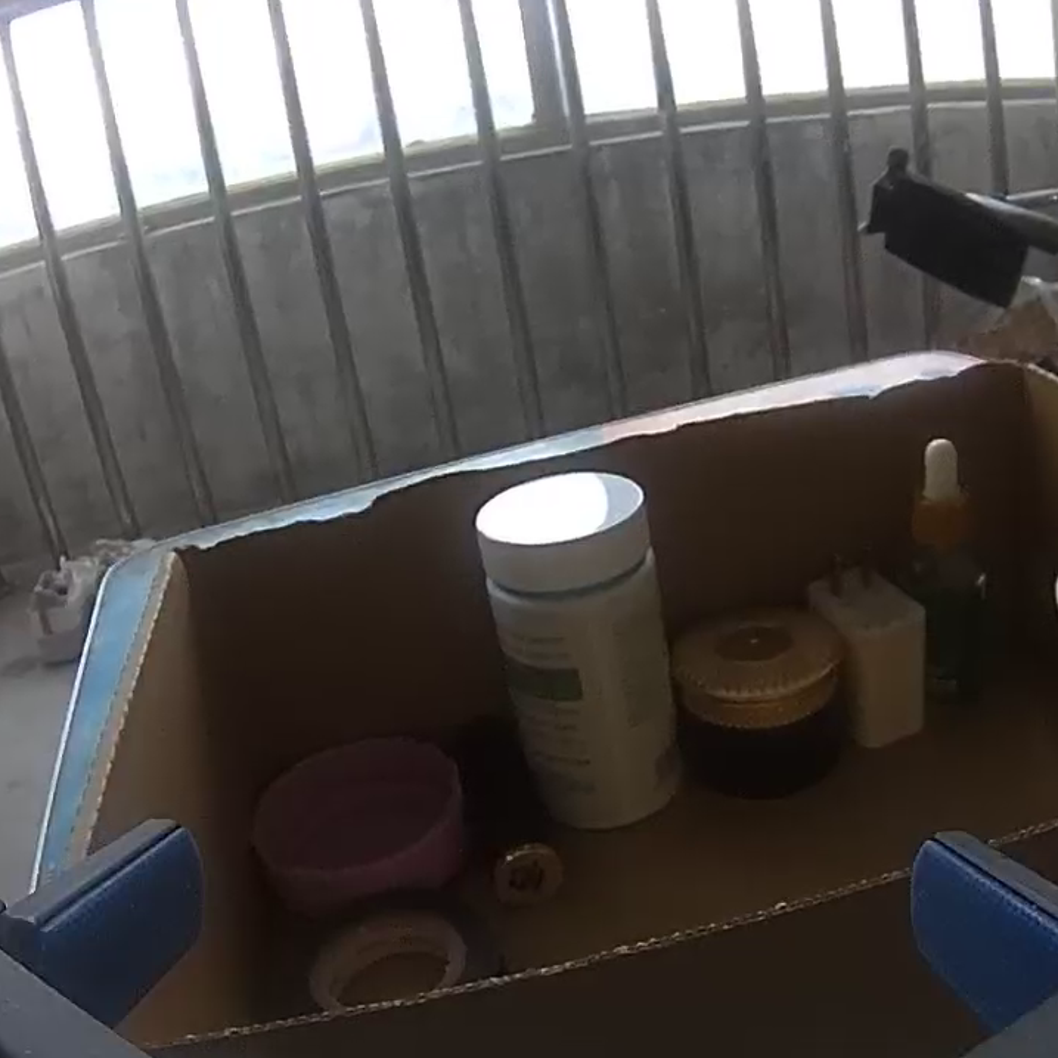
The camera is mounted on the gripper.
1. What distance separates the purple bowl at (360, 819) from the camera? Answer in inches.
Looks like 14.1 inches.
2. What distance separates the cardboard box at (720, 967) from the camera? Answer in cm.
17.6 centimetres from the camera.
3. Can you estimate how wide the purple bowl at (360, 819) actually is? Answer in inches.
It measures about 2.8 inches.
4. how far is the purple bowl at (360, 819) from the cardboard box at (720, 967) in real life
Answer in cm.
They're about 20.7 centimetres apart.
